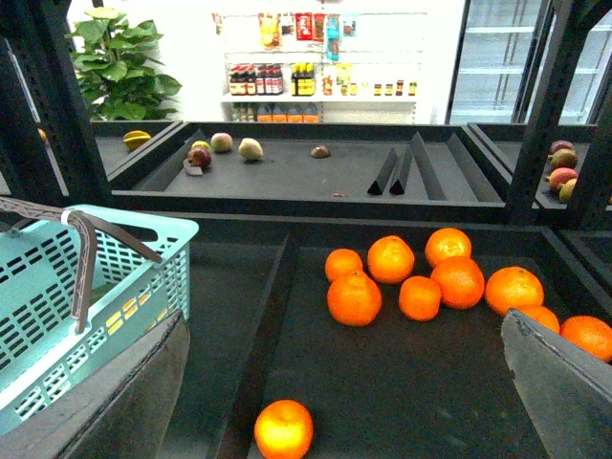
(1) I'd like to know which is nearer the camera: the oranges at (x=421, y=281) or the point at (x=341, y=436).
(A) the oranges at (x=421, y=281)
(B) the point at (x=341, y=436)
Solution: B
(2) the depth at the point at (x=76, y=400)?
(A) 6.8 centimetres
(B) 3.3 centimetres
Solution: A
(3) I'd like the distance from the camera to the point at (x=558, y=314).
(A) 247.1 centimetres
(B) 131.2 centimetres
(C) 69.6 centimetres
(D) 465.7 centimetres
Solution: C
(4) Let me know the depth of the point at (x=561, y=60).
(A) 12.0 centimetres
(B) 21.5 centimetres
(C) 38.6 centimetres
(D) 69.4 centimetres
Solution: D
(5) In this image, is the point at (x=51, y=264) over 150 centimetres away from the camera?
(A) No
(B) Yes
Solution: A
